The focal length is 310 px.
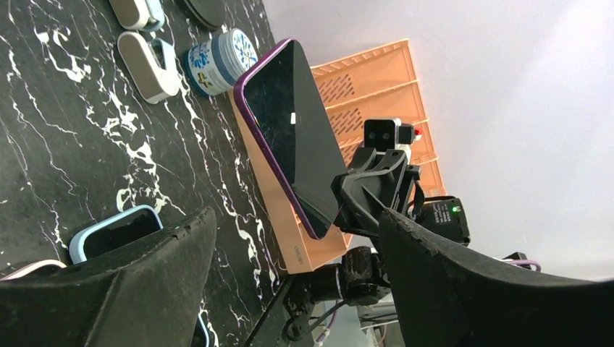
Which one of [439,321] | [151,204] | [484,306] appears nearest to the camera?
[484,306]

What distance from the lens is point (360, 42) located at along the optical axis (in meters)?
0.70

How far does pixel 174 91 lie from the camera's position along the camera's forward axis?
316 millimetres

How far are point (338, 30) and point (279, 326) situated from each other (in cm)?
61.5

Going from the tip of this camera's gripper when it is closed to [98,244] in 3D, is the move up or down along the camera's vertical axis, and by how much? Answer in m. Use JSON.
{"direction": "down", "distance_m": 0.031}

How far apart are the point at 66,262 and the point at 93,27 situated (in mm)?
203

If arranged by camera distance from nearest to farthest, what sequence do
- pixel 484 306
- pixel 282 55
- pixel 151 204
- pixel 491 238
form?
1. pixel 484 306
2. pixel 282 55
3. pixel 151 204
4. pixel 491 238

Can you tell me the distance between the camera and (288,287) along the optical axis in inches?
19.69

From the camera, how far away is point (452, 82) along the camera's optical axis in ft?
2.18

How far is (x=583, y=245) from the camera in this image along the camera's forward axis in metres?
0.68

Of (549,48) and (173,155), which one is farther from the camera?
(549,48)

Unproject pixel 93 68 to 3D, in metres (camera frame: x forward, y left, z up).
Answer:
(0.265, 0.178, 0.093)

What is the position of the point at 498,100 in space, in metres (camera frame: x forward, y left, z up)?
(0.648, -0.412, 0.159)

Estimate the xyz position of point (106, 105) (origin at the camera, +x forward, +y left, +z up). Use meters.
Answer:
(0.268, 0.169, 0.062)

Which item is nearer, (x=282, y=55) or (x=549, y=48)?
(x=282, y=55)

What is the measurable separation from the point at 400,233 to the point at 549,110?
2.325 feet

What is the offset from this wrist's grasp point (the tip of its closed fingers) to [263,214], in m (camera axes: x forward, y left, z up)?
(0.330, 0.056, -0.040)

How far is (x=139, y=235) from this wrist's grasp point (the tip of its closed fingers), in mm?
170

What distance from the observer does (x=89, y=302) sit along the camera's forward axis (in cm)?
6.0

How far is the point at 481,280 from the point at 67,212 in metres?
0.25

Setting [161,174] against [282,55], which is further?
[161,174]

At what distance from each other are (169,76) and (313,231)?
21.4 cm

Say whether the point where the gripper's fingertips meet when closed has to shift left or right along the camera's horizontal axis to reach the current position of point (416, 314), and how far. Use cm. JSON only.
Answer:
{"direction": "right", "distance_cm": 4.0}

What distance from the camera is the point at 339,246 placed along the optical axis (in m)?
0.54

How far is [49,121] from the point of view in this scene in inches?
8.73

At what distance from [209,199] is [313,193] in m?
0.17

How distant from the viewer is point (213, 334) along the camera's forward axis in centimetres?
32.3
